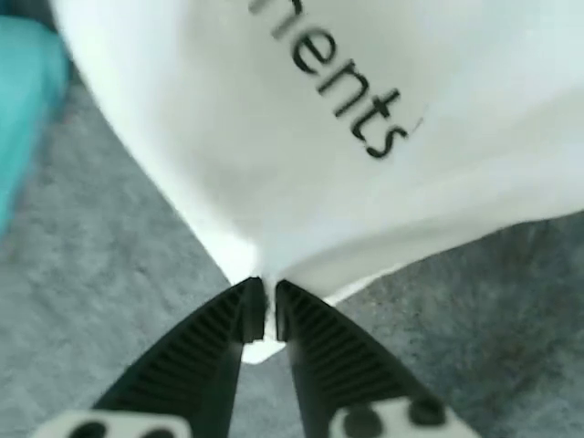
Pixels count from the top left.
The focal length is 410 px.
[request] Figure out whether the spot at <383, 377> or the spot at <502, 251> is nearer the camera.
[reply] the spot at <383, 377>
[request] For the spot at <195, 389> and the spot at <458, 335>, which is farther from the camera?
[reply] the spot at <458, 335>
[request] Is it more than 8 centimetres from the camera to the spot at <467, 369>? (Y/N)
[reply] Y
[request] From this vantage point, how far off is the spot at <571, 258>? A rough figure will do.
[reply] 15 centimetres
[request] Give me the range from the camera to the spot at <495, 326>. A rough figure will do.
[reply] 17 centimetres
